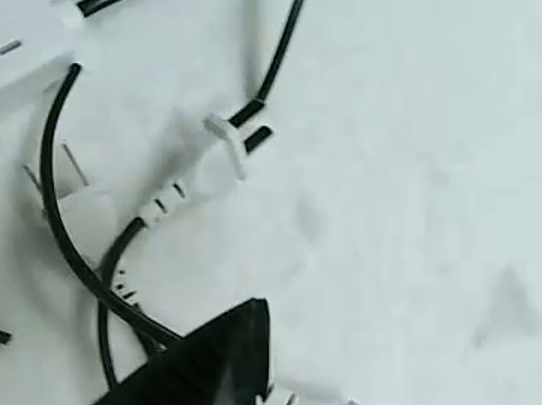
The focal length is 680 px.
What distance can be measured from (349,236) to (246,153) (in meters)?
0.045

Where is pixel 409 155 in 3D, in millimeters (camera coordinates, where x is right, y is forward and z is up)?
(50, 245, 17)

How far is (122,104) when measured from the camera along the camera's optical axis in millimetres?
227

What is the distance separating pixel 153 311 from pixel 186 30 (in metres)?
0.097

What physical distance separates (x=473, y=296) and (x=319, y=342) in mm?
60

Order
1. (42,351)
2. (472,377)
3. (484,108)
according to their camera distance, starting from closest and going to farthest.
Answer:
(42,351)
(472,377)
(484,108)

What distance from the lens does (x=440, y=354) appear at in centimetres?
22.8

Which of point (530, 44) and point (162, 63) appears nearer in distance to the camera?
point (162, 63)

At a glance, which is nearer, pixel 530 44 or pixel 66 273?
pixel 66 273

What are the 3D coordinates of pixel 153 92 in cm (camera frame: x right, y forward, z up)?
(-3.9, 23.1, 3.6)

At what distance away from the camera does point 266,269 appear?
223mm

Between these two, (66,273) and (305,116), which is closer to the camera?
(66,273)

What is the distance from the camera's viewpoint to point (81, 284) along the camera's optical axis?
210mm

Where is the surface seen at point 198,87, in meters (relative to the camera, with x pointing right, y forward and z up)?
(-0.024, 0.235, 0.039)

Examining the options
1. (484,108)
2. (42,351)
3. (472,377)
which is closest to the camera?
(42,351)

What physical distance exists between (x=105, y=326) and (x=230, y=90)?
0.294 feet

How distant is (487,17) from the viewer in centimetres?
26.9

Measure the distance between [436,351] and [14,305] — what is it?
0.445ft

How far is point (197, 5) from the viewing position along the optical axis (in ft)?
0.796

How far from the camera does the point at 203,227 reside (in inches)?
8.74

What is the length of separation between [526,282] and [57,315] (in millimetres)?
161

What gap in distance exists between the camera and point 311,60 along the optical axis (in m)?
0.247

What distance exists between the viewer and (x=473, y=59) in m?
0.262
